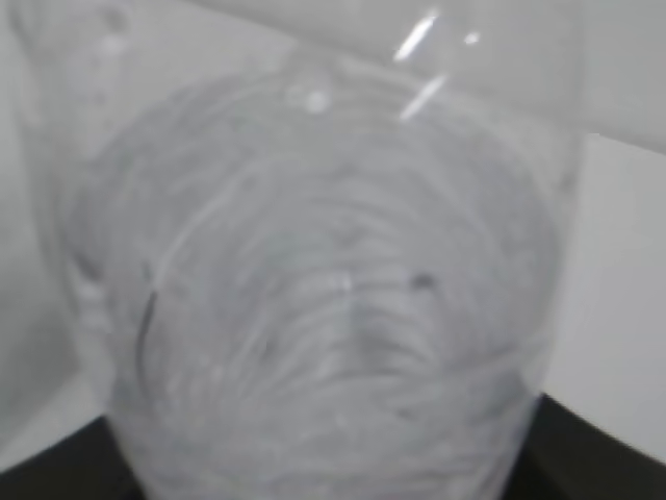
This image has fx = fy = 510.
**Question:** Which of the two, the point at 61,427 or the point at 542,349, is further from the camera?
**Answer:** The point at 542,349.

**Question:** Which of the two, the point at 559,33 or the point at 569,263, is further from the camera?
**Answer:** The point at 559,33.

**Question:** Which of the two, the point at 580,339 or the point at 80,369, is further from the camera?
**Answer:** The point at 580,339.

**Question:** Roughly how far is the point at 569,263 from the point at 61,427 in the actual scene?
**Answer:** 0.321 meters.

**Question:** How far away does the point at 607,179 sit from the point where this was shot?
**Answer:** 0.429 meters.

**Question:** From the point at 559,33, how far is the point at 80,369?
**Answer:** 0.415 meters.

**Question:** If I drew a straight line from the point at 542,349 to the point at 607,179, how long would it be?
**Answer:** 0.203 meters.

